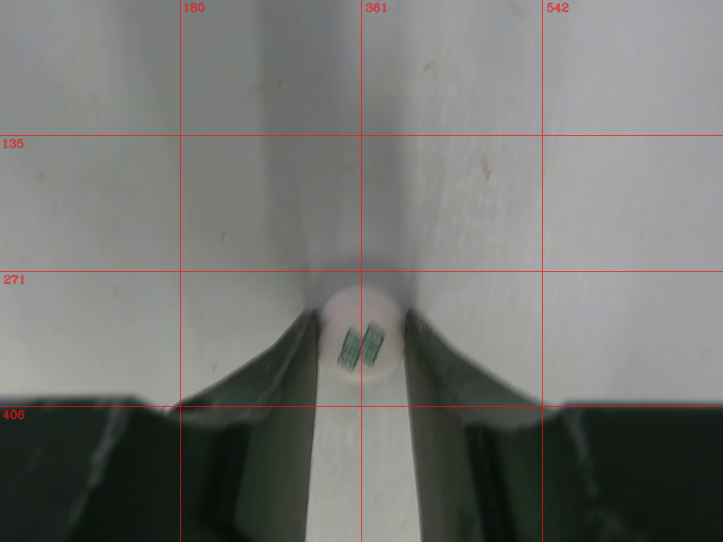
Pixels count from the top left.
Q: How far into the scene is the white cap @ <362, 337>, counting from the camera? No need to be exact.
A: Approx. 140 mm
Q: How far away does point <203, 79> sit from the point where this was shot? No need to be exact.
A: Approx. 123 mm
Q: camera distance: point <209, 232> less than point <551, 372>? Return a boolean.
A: True
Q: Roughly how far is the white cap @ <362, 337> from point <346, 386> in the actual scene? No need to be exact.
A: Approx. 34 mm
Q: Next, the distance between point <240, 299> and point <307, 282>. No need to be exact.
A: Approx. 24 mm
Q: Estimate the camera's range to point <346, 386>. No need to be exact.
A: Approx. 164 mm
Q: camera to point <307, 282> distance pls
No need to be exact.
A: Approx. 147 mm
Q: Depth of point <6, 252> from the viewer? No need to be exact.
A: Approx. 143 mm
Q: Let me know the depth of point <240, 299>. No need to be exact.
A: Approx. 150 mm
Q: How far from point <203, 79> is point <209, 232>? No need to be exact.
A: Approx. 45 mm
